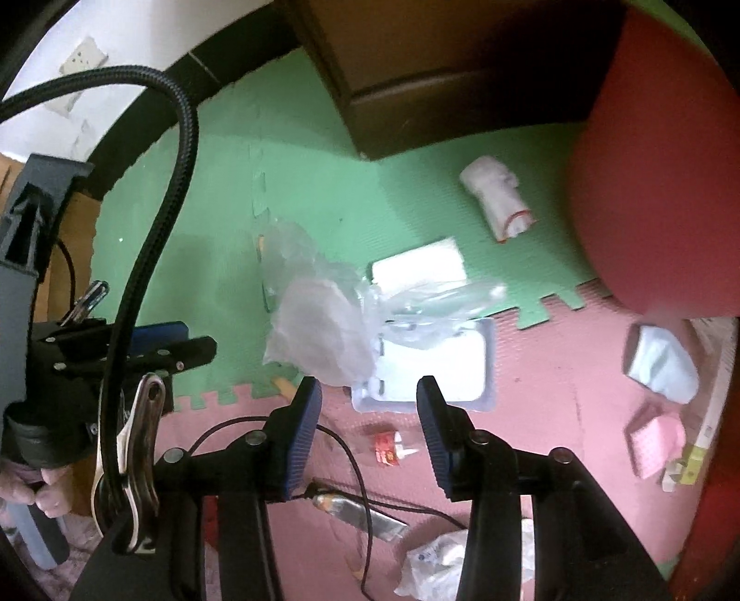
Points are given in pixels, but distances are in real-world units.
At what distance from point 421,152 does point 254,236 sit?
0.693ft

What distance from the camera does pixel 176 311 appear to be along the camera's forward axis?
0.328 metres

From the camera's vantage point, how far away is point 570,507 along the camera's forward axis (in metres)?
0.046

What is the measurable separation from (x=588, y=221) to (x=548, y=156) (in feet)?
0.383

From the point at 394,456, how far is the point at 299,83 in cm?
52.1

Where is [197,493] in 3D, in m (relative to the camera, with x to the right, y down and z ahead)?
(-0.052, 0.056, 0.061)

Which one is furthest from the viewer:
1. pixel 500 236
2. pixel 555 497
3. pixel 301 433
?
pixel 500 236

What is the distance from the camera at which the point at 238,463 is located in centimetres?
6.4

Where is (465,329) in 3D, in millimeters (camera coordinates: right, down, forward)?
(82, 18, 231)

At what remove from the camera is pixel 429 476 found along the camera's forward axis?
0.748 feet

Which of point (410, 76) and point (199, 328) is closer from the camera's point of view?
point (410, 76)

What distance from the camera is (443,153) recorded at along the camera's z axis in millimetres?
263

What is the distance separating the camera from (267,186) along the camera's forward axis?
311 millimetres

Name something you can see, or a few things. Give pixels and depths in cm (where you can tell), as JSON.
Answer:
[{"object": "pale blue packet", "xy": [662, 361]}, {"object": "crumpled white wrapper", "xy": [440, 560]}, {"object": "white plastic tray", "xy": [440, 365], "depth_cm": 23.1}, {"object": "crumpled clear plastic bag", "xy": [324, 333]}, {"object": "thin cable", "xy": [362, 486]}, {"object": "small red packet", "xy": [386, 449], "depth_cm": 22.7}]

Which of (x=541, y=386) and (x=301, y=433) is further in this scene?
(x=541, y=386)

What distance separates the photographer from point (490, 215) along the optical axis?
0.223m

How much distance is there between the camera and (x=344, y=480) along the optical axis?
0.796ft

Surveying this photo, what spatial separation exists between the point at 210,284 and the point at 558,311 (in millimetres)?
386
